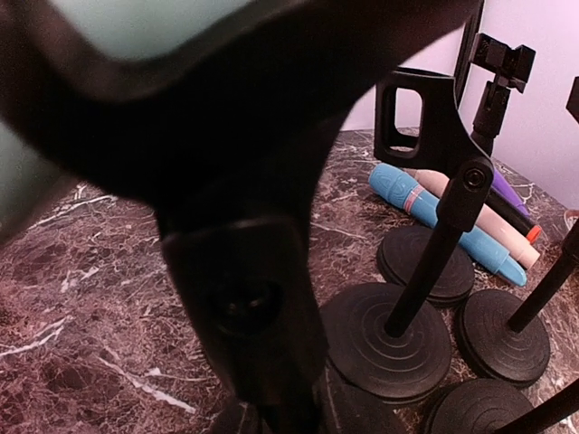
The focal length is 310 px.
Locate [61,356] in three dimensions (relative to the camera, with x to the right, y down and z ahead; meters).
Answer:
(-0.169, 0.106, 0.181)

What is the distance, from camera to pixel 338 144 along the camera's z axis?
0.529 m

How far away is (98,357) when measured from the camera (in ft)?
0.618

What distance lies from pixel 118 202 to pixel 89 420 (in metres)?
0.258

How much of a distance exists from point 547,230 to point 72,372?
2.090ft

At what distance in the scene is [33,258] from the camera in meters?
0.253

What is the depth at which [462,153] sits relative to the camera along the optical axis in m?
0.125

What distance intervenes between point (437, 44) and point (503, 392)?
74.4 cm

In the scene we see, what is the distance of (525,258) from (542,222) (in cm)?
18.2

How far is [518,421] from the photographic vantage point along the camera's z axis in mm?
121

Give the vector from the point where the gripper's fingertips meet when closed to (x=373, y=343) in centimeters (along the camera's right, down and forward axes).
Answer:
(6.3, 3.6, 11.3)

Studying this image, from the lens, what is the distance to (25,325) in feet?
0.630

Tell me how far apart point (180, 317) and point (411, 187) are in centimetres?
29.6

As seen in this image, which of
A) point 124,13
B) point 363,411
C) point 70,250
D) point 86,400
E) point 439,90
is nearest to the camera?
point 124,13

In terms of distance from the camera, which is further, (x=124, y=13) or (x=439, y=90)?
(x=439, y=90)

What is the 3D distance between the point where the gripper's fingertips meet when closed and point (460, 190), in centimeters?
11.3

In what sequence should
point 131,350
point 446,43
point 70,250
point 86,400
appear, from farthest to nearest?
point 446,43
point 70,250
point 131,350
point 86,400

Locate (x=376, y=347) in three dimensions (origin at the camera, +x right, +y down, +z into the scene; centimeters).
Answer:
(6.8, 9.2, 20.2)

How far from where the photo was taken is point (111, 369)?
18.4 cm

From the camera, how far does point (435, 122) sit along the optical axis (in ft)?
0.394

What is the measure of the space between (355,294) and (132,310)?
18.5 cm

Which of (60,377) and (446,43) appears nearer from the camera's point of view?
(60,377)

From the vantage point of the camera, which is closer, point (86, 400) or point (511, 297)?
point (86, 400)

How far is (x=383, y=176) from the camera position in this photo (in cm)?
37.8

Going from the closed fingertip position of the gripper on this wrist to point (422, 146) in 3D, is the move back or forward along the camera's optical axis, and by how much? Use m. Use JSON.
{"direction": "forward", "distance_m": 0.035}

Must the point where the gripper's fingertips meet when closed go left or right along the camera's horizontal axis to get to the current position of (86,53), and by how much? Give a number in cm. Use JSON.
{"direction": "left", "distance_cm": 3.1}

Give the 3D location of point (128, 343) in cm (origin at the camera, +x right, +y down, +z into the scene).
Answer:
(-11.7, 9.5, 20.3)
